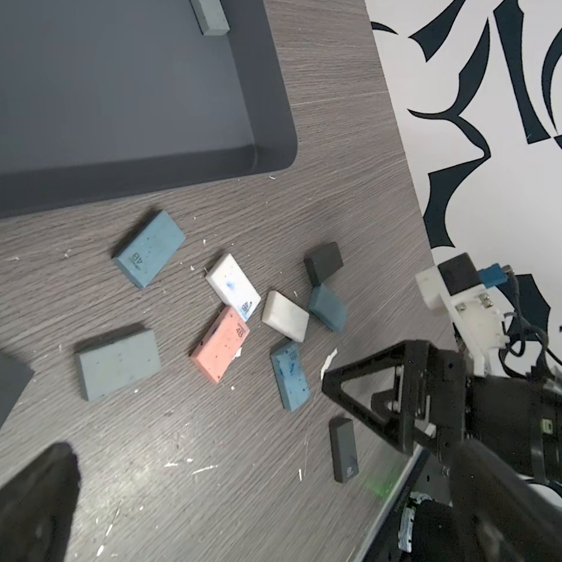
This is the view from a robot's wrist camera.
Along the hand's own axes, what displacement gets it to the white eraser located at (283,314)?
right 2.3 cm, down 10.6 cm, forward 20.5 cm

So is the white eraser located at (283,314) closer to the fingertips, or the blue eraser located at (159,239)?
the blue eraser

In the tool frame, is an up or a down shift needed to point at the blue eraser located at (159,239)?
down

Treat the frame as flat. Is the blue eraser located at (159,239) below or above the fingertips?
above

